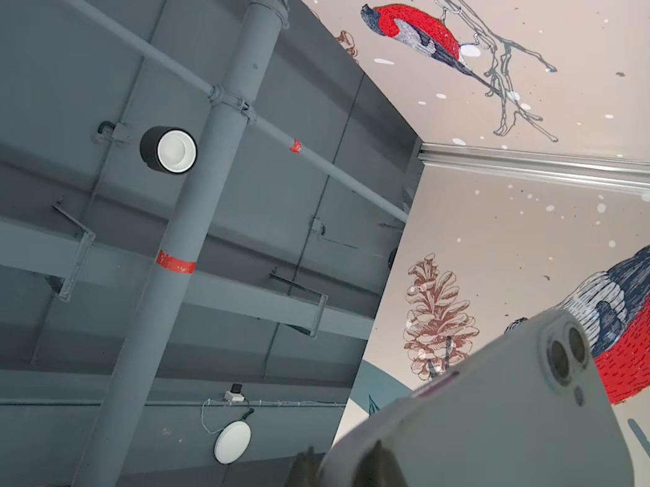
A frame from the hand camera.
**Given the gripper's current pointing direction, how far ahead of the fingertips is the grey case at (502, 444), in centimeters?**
2.4cm

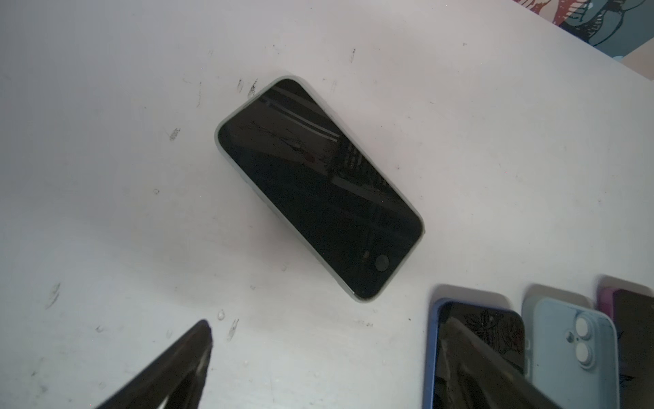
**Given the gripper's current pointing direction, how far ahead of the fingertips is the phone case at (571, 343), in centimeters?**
5.2cm

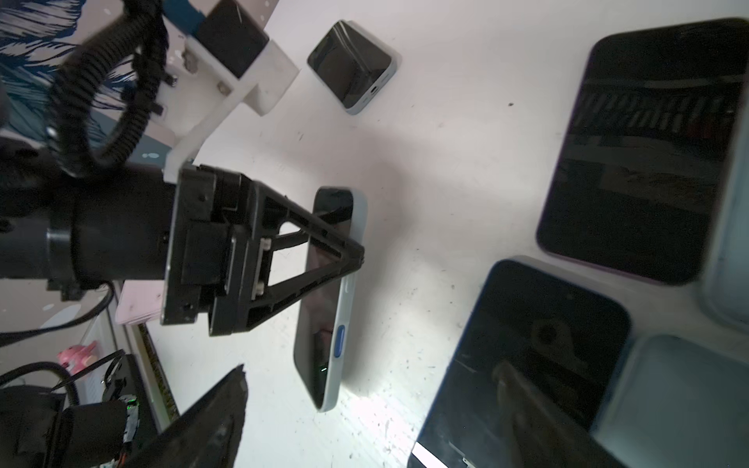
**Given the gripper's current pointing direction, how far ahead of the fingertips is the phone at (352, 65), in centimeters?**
30.3cm

